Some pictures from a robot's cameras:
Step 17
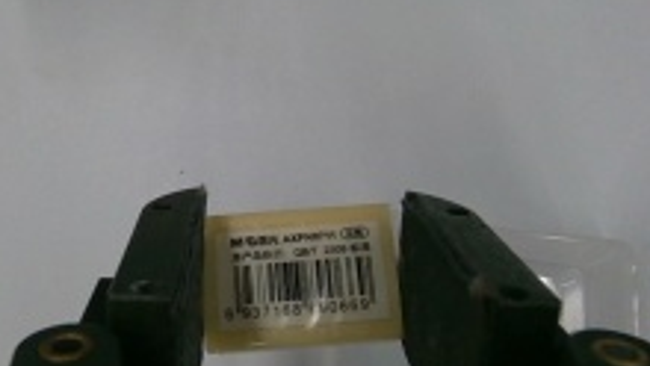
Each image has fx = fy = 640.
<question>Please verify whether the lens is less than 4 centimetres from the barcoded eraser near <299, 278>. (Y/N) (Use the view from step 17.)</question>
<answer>N</answer>
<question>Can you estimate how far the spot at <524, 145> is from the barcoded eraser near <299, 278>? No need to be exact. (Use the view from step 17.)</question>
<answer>12 centimetres</answer>
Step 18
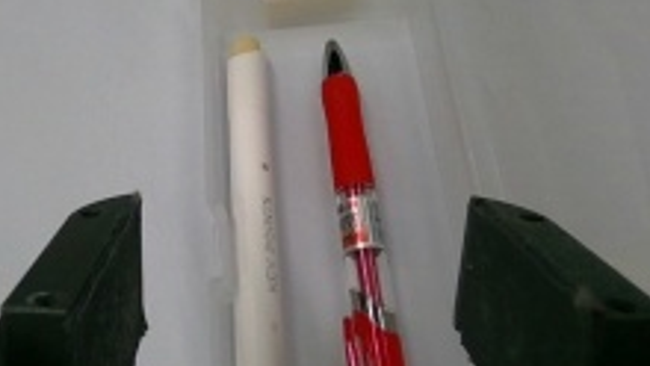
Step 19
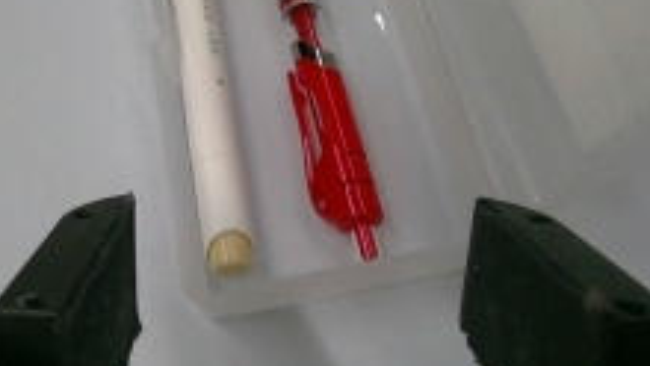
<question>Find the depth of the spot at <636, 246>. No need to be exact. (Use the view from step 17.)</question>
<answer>19 centimetres</answer>
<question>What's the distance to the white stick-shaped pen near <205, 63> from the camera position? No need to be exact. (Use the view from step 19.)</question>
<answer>18 centimetres</answer>
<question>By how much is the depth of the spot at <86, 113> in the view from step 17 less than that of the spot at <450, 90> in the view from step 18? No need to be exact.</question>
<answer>3 centimetres</answer>
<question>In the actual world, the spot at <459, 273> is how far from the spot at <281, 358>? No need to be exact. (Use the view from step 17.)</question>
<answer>10 centimetres</answer>
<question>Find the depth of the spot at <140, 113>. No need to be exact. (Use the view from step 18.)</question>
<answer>21 centimetres</answer>
